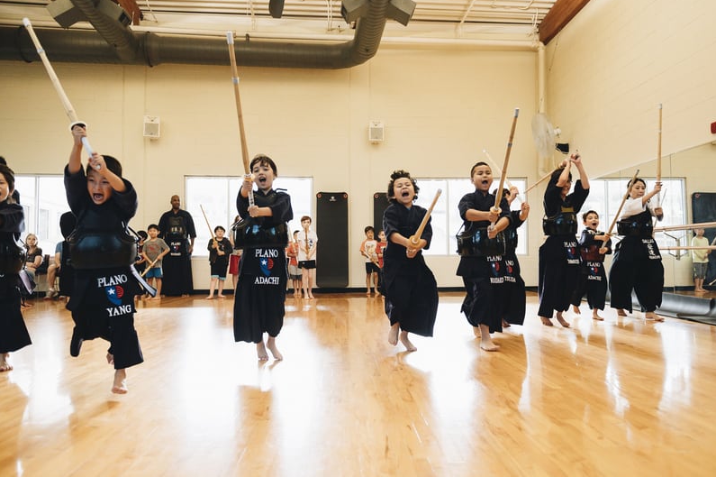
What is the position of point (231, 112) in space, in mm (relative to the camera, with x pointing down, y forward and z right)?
(-2622, 9918, -2619)

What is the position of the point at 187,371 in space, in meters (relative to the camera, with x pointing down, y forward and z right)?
(0.86, 3.11, -1.10)

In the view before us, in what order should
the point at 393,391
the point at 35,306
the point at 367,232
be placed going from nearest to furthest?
the point at 393,391
the point at 35,306
the point at 367,232

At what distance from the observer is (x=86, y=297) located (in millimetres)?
2532

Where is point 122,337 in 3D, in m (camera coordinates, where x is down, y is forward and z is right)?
(0.52, 2.55, -1.25)

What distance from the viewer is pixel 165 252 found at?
8831 mm

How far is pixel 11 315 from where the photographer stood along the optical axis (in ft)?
10.5

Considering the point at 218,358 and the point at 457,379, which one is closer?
the point at 457,379

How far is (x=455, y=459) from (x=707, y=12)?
680 centimetres

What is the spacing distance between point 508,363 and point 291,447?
1899 mm

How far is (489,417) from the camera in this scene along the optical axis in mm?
2131

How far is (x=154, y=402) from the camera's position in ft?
7.98

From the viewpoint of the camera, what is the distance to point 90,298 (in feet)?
8.33

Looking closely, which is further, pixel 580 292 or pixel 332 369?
pixel 580 292

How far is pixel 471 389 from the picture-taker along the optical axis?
2579 millimetres

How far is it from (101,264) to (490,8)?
30.7ft

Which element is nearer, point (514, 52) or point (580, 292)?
point (580, 292)

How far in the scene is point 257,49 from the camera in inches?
363

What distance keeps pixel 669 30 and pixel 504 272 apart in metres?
5.02

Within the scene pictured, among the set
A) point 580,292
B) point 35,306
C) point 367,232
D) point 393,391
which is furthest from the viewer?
point 367,232

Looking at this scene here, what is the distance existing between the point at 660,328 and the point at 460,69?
7.17m

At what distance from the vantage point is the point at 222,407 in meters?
2.34

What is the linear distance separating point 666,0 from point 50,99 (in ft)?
36.0
